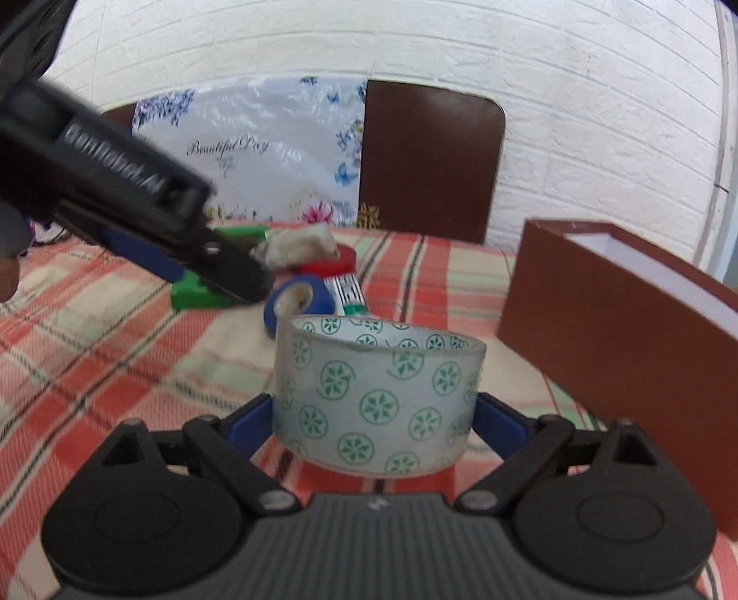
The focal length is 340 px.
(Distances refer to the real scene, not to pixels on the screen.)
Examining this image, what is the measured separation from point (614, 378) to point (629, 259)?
0.628 ft

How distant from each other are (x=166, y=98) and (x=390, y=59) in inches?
15.96

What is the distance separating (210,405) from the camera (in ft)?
0.610

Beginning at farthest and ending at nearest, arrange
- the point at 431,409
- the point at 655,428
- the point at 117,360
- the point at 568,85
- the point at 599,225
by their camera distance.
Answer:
1. the point at 568,85
2. the point at 599,225
3. the point at 117,360
4. the point at 655,428
5. the point at 431,409

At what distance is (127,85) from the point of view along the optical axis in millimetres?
443

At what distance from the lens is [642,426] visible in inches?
6.53

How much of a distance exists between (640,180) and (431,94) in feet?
1.254

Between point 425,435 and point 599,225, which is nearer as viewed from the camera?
point 425,435

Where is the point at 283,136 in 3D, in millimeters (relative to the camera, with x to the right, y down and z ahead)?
(-145, -281, 464)

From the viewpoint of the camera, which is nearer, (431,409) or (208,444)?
(208,444)

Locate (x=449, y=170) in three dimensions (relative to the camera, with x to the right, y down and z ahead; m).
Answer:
(0.104, -0.216, 0.461)

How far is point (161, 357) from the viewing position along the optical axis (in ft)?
0.704

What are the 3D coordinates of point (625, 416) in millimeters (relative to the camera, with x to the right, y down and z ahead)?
(165, 65, 179)

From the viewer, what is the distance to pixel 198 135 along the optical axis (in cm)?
47.1

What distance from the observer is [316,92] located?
16.85 inches

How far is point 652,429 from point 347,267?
31.4 cm

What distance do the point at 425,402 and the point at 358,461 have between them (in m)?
0.026

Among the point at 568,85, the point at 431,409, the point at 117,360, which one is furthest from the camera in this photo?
the point at 568,85

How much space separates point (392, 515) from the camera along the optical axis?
0.170 ft

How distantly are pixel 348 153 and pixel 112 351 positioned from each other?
0.409 meters

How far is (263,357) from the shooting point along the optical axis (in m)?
0.232

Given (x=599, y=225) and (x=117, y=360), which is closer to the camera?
(x=117, y=360)

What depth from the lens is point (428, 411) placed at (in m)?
0.093
